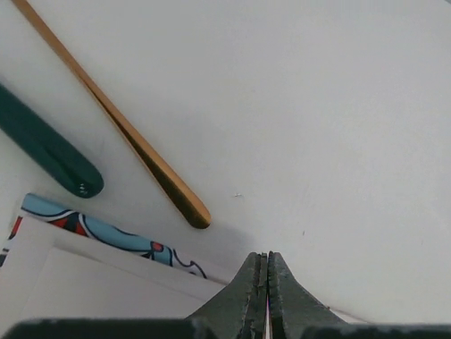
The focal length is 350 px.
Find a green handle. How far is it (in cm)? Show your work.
Position in the image: (29, 131)
Endpoints: (23, 149), (46, 123)
Size in the image = √((46 − 23)² + (149 − 123)²) = 35 px
Physical size ≈ 1.4 cm
Distance = focal length × physical size ÷ size in the image = 350 × 1.4 ÷ 35 = 14.0 cm
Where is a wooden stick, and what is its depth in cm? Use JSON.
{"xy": [171, 182], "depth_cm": 16.8}
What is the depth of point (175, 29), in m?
0.176
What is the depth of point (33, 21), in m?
0.156
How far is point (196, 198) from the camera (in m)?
0.171
